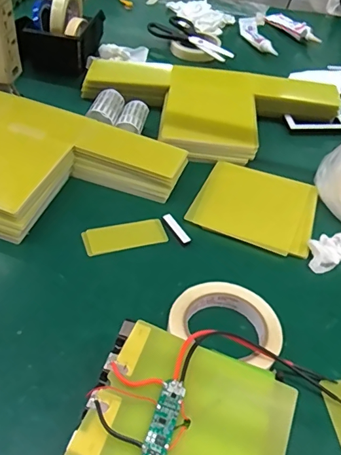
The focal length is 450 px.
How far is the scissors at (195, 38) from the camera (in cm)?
92.4
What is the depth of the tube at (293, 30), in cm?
98.4
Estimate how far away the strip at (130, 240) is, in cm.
57.5
